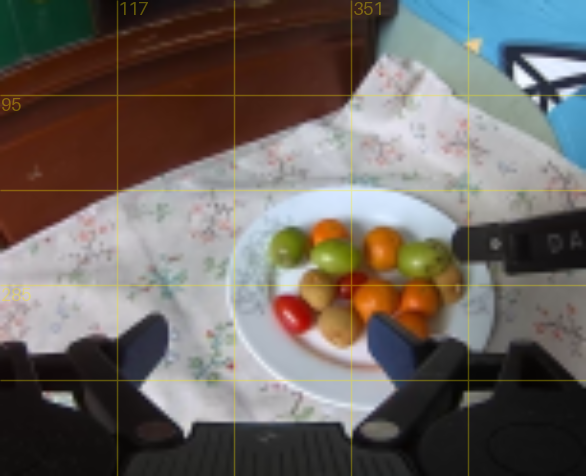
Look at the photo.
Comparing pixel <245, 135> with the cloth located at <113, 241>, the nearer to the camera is the cloth located at <113, 241>.
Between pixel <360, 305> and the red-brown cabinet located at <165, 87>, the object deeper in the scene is the red-brown cabinet located at <165, 87>.
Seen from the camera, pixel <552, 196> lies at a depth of 29 centimetres.
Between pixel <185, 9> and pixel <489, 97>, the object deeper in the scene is pixel <489, 97>.
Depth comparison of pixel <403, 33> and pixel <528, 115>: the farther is pixel <403, 33>.
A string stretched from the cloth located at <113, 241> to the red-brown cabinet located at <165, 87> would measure 14 centimetres.
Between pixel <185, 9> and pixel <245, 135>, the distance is 15 centimetres.
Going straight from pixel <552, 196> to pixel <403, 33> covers 24 centimetres.
